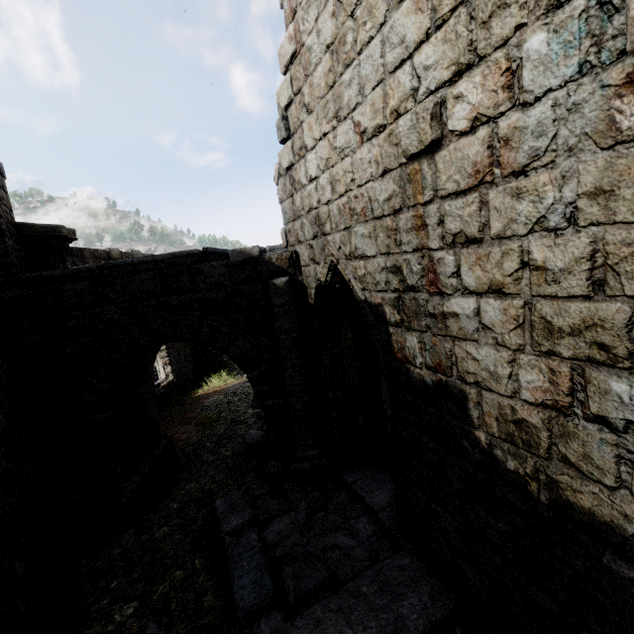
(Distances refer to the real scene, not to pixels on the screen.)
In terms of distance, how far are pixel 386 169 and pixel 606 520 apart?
3319mm

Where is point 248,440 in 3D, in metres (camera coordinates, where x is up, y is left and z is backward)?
(-3.21, 1.79, -8.24)

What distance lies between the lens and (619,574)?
2.02 meters

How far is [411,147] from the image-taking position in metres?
2.82

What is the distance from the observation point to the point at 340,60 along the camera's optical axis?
3.61 m

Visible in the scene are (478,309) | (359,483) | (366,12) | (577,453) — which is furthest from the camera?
(359,483)

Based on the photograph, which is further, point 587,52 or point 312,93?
point 312,93

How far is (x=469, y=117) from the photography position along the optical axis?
93.1 inches

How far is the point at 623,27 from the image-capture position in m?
1.56

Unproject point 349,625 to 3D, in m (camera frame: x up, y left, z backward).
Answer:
(-3.41, -0.36, -3.51)

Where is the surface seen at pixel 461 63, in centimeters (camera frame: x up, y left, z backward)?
(187, -106, -234)

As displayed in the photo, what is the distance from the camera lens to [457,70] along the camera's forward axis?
2.38 metres

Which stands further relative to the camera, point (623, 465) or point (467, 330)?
point (467, 330)

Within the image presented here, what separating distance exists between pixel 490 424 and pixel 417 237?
1.82m

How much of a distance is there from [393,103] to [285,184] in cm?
308

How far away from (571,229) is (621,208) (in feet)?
0.82

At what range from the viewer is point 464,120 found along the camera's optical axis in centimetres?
241

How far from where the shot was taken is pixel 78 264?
9914 millimetres

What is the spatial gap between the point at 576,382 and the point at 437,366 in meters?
1.23

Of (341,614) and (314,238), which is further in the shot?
(314,238)

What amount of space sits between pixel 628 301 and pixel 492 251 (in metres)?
0.87

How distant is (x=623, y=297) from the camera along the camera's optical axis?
1769 millimetres

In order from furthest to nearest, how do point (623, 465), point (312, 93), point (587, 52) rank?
1. point (312, 93)
2. point (623, 465)
3. point (587, 52)
